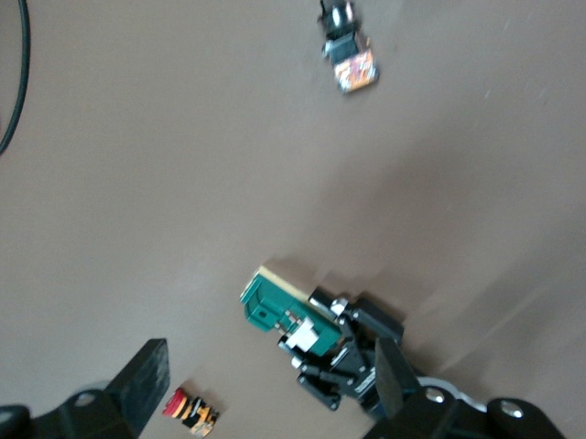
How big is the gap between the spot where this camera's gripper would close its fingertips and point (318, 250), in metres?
0.237

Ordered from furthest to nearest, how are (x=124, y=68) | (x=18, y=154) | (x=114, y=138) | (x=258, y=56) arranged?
1. (x=18, y=154)
2. (x=114, y=138)
3. (x=124, y=68)
4. (x=258, y=56)

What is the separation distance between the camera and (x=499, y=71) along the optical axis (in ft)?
0.985

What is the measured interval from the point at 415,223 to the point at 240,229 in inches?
7.52

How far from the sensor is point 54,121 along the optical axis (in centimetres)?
40.6

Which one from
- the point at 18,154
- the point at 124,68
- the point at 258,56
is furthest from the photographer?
the point at 18,154

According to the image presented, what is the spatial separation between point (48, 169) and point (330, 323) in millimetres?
389

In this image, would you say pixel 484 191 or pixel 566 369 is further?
pixel 566 369

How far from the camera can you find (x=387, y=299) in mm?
401

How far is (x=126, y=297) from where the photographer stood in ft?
1.580

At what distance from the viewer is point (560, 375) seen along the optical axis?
393 mm

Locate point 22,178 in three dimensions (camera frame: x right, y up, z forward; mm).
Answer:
(-346, 54, 445)

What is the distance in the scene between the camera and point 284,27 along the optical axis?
12.66 inches

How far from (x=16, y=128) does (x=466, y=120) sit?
1.642 feet

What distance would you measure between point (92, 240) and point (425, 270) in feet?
1.350

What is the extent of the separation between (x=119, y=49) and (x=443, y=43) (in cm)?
31.4

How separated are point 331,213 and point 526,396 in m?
0.318

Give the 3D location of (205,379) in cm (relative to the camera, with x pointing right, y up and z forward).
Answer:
(-12.9, -22.8, 50.7)

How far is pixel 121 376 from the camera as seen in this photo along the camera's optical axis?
119mm

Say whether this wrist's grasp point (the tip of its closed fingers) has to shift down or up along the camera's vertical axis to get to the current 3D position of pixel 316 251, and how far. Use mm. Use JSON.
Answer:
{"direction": "up", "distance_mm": 25}

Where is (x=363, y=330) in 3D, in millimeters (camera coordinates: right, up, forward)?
(77, -123, 396)

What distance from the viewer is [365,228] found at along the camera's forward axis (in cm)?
37.6

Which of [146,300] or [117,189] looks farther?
[146,300]

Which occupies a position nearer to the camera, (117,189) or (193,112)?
(193,112)

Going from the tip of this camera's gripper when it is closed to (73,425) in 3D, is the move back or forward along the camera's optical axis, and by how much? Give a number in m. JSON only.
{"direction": "back", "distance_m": 0.070}

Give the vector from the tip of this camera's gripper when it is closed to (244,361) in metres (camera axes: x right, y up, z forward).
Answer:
(-0.059, -0.132, 0.316)

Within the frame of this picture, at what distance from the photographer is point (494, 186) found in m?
0.335
